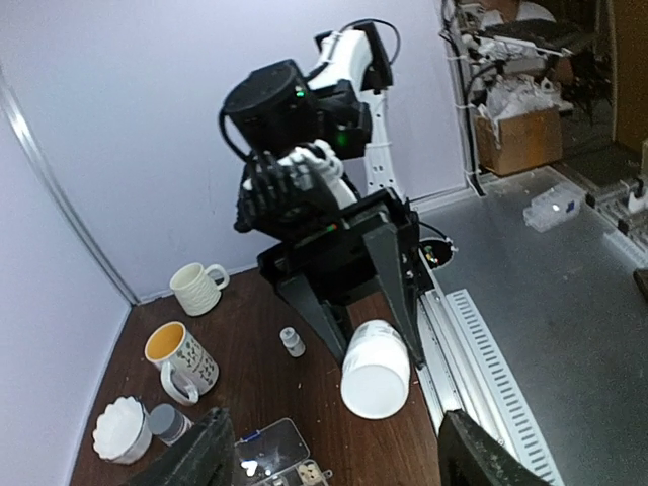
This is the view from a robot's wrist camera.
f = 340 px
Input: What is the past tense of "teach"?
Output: Taught
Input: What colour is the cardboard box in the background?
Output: The cardboard box is brown.
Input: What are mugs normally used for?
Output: Drinking hot drinks
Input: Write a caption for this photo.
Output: A robot arm holds a white cylindrical object above a dark wooden surface with mugs and small containers.
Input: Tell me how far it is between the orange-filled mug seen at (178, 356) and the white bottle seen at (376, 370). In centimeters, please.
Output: Estimated: 46.3 centimetres.
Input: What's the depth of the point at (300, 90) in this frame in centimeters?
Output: Close to 21.0 centimetres.
